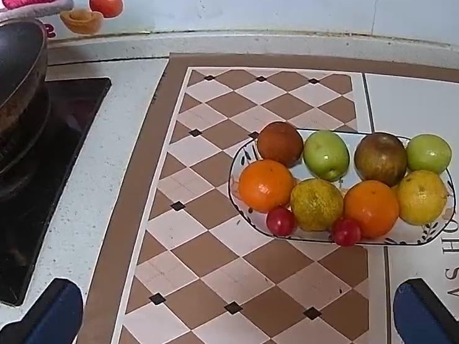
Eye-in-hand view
**Does the green apple at (324, 153) fit in 3 centimeters of space side to side?**
No

**Camera-to-green apple at (324, 153) range, in cm? Reply in plain English.**
Relative to the camera, the green apple at (324, 153) sits at a depth of 43 centimeters.

